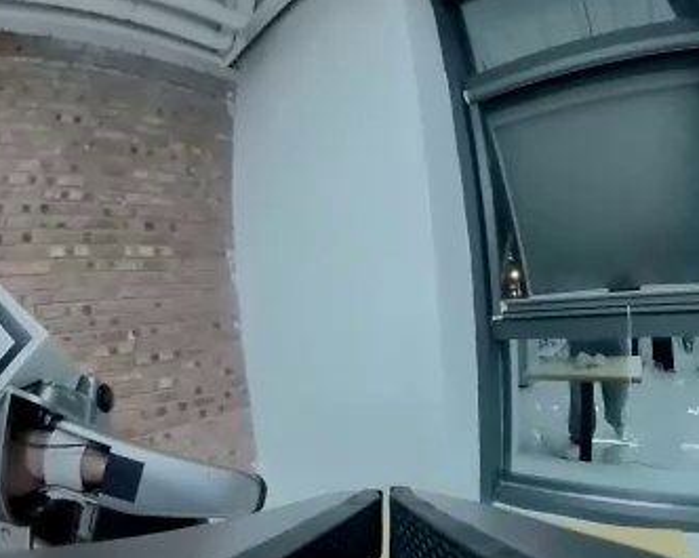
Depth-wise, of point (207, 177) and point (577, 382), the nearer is point (577, 382).
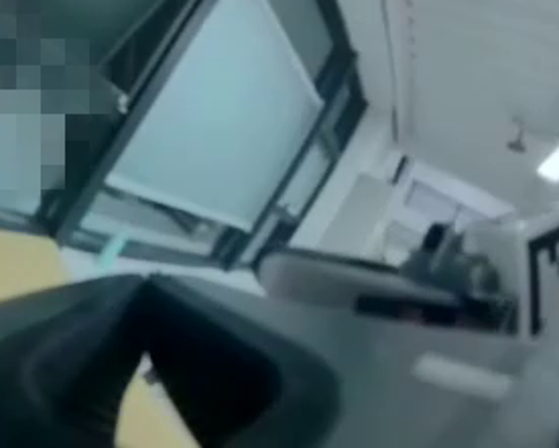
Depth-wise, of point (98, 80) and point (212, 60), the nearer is point (98, 80).
